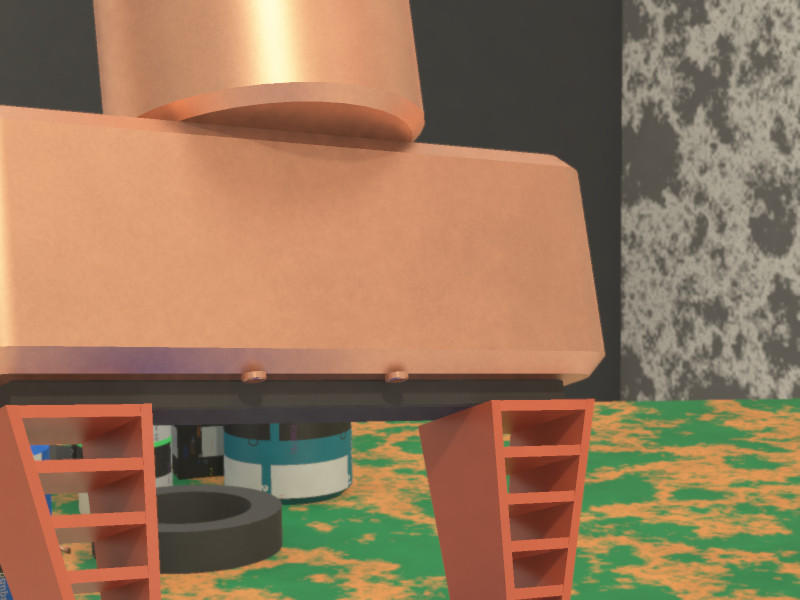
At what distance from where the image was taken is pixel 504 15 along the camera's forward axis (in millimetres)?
4561

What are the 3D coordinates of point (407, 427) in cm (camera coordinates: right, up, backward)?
(0.6, -9.9, -135.1)

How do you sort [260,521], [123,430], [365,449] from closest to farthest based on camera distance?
[123,430]
[260,521]
[365,449]

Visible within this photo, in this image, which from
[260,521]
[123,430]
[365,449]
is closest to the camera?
[123,430]

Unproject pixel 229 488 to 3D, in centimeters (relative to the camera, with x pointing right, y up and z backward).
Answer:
(-10.4, -11.5, -105.8)

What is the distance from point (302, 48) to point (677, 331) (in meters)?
4.386

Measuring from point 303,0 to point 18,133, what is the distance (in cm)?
6.4

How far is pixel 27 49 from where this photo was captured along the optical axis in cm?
391.4

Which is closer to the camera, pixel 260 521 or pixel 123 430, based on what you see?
pixel 123 430

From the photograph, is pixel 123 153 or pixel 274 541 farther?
pixel 274 541

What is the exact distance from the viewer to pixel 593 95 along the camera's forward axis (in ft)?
15.543

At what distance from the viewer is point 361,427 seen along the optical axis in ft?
4.438

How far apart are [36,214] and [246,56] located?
0.177 feet

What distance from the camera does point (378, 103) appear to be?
355 millimetres

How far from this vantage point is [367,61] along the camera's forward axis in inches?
13.86

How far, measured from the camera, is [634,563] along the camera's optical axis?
973mm

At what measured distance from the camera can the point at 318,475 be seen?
1.110m

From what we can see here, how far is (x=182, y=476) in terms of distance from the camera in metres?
1.185

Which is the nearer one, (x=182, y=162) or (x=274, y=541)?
(x=182, y=162)

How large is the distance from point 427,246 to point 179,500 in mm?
709

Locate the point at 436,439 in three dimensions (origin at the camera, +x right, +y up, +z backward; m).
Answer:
(0.008, -0.031, -0.389)

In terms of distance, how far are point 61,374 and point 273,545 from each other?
68.8 centimetres

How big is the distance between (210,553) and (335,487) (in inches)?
6.67
